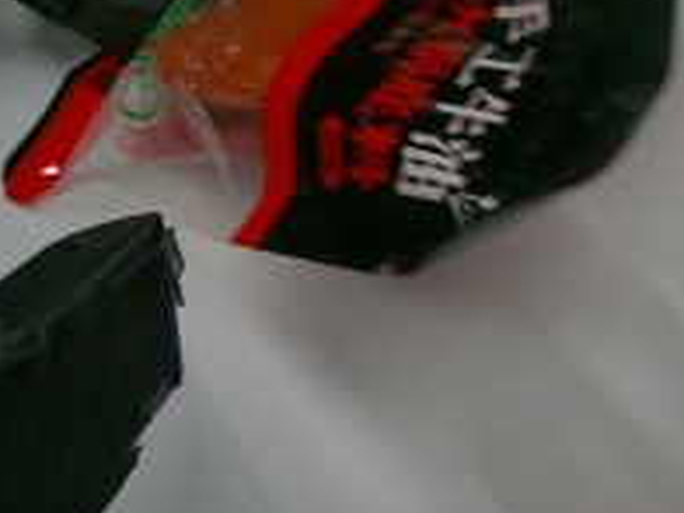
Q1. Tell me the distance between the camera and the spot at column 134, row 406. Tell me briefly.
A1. Roughly 8.5 cm from the viewpoint.

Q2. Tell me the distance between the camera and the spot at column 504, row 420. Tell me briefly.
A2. Roughly 14.0 cm from the viewpoint.

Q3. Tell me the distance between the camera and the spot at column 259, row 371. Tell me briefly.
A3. Roughly 15.9 cm from the viewpoint.

